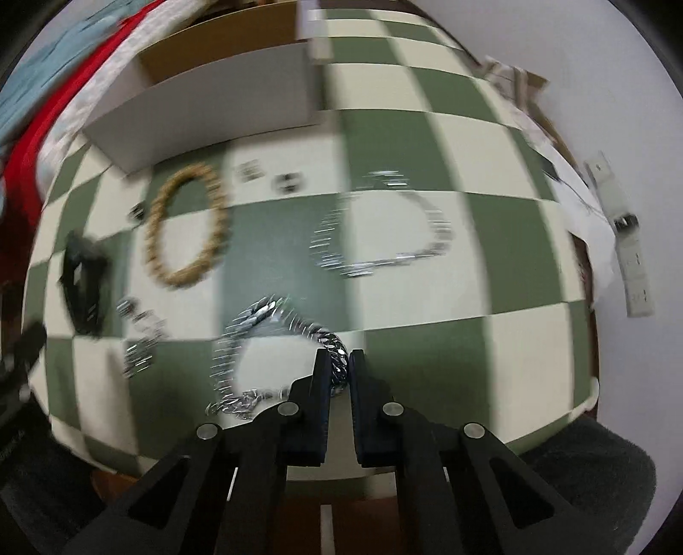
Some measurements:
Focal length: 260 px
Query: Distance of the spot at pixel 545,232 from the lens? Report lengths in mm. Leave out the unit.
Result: 138
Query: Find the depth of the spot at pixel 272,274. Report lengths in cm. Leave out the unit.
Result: 12.9
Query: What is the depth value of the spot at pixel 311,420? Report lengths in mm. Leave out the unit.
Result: 73
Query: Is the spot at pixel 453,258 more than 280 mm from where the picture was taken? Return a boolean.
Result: false
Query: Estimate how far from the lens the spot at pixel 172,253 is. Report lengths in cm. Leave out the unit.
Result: 13.1
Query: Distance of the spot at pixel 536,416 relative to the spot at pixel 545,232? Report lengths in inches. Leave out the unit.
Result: 4.8
